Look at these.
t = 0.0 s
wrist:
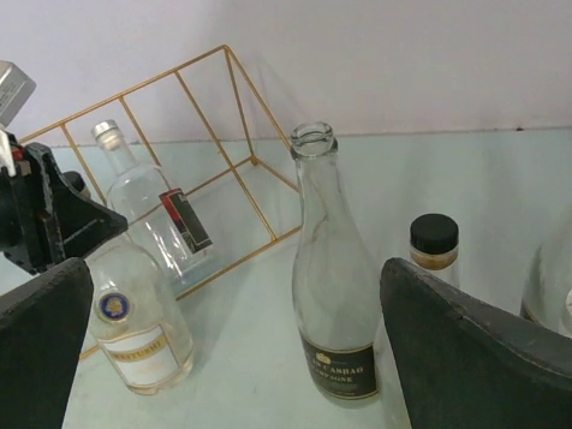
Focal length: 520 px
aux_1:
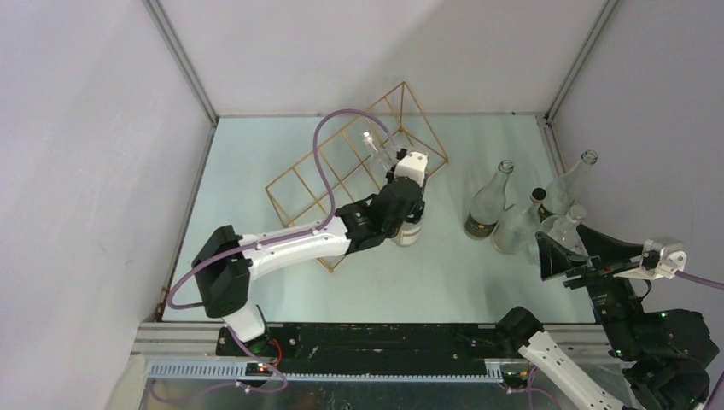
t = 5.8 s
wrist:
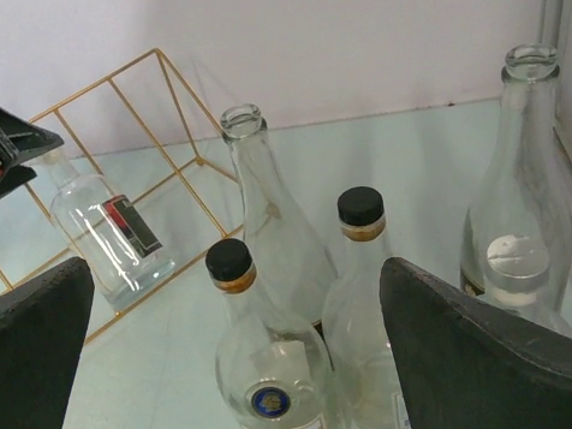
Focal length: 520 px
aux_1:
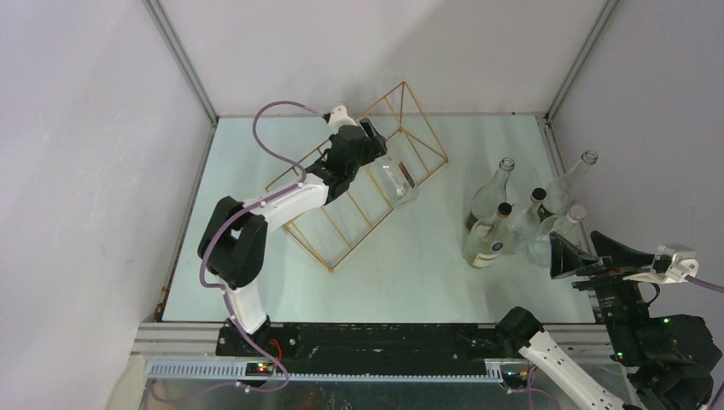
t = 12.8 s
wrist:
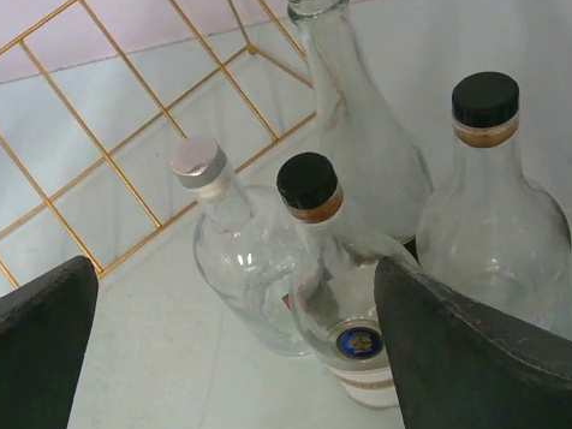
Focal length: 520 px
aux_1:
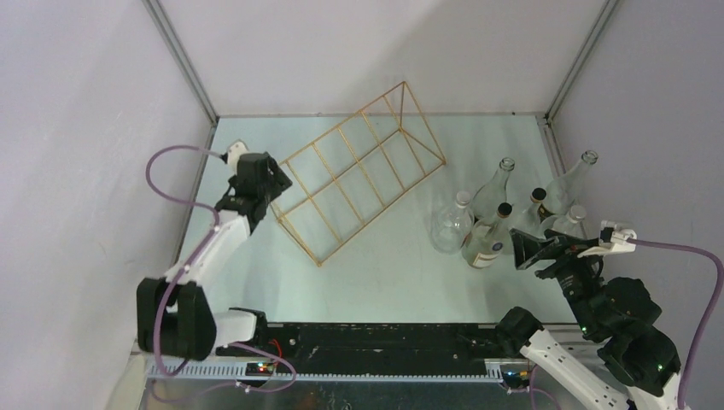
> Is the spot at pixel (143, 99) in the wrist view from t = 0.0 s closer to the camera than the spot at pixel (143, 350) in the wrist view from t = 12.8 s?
no
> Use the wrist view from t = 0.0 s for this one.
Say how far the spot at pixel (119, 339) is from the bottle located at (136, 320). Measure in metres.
0.024
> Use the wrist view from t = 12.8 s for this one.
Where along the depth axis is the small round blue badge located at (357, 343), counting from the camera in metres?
0.314
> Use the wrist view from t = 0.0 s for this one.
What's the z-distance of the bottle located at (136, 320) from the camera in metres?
0.473
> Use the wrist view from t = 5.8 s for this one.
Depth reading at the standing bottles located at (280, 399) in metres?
0.368
